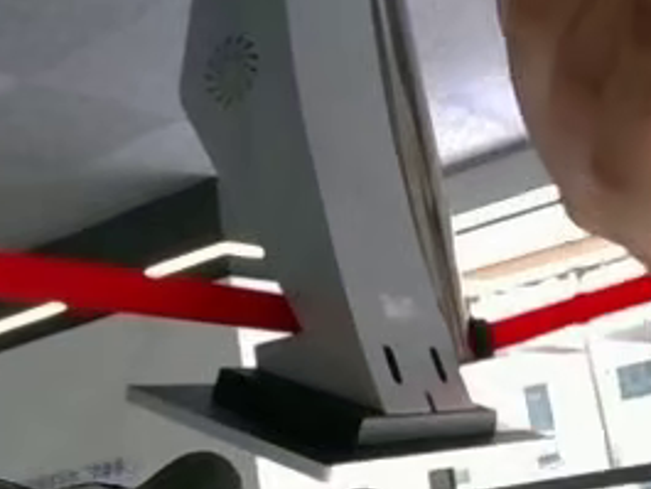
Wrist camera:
**Question:** The point at (126,367) to the point at (67,330), how far? In metres, please. Reply in plain English.
**Answer:** I get 0.31 m.

**Question:** I need to know if the point at (566,468) is closer than 7 m to the camera. True or false?
**Answer:** true

**Question:** Compare the point at (428,362) with the point at (126,367): which one is closer to the camera? Reply in plain English.
**Answer:** The point at (428,362) is closer to the camera.

**Question:** Estimate the distance between the camera and the point at (300,136). In metres, please. Reply in plain English.
**Answer:** Its depth is about 1.32 m.

**Question:** Give me the range from the camera to the point at (106,70). In metres, please. Reply in plain English.
**Answer:** About 2.61 m.

**Question:** What depth would a depth sensor at the camera report for the point at (67,330)? In metres, please. Reply in plain English.
**Answer:** 3.69 m.

**Question:** Tell me the distance from the viewpoint to the point at (649,389). In metres, please. Reply in plain English.
**Answer:** Its depth is about 3.84 m.

**Question:** If I drew a straight line from the point at (300,136) to the point at (566,468), how long would it be? In metres, please. Reply in plain English.
**Answer:** 2.96 m

